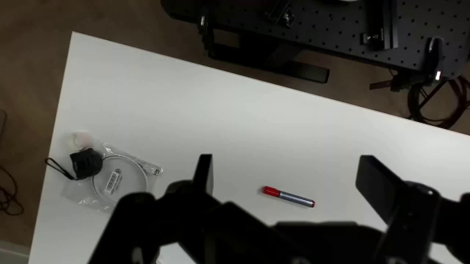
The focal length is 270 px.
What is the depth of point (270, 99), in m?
0.633
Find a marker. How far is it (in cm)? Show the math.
Position in the image: (270, 191)
Edges: (262, 188), (314, 205)
Size in the image = √((314 - 262)² + (205 - 188)²) = 55 px
Actual size ≈ 13.1 cm
Distance = focal length · actual size / size in the image = 270 · 13.1 / 55 = 64.3 cm
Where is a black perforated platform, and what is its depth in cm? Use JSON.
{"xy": [328, 28], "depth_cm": 58.3}
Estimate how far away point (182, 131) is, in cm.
63.3
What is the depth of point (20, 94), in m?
1.416
